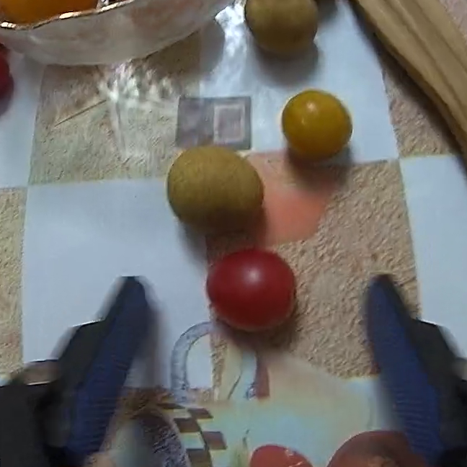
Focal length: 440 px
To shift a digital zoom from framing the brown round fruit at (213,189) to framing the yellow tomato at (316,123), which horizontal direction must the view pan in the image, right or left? right
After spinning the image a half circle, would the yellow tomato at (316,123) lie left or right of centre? left
